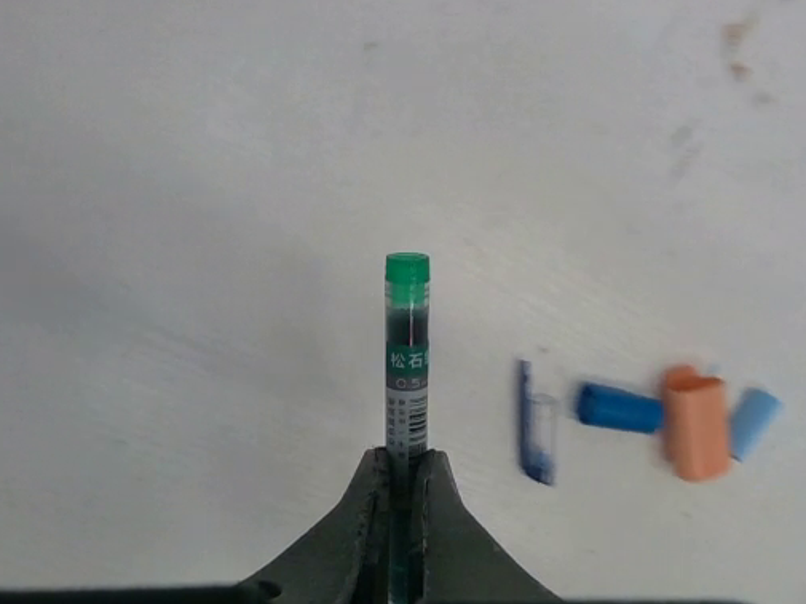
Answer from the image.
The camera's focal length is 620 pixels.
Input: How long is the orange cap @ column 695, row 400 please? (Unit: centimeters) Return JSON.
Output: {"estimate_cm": 4.2}
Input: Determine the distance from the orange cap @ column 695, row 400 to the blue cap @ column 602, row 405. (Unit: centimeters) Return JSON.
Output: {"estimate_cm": 3.7}
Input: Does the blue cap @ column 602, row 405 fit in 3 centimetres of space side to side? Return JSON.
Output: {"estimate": true}
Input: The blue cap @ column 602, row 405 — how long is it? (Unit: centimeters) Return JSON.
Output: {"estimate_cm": 3.4}
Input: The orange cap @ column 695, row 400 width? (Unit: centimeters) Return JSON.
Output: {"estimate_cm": 2.3}
